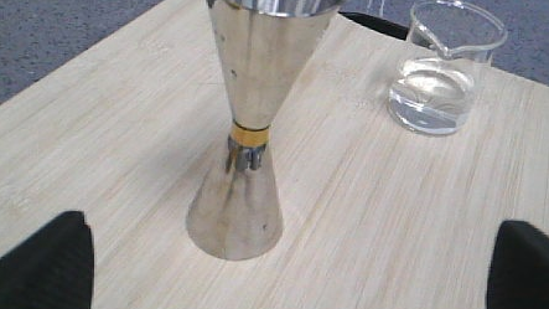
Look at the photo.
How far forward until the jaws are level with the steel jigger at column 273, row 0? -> 116 mm
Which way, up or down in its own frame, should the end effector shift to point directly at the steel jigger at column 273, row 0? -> up
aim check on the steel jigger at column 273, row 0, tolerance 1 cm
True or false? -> false
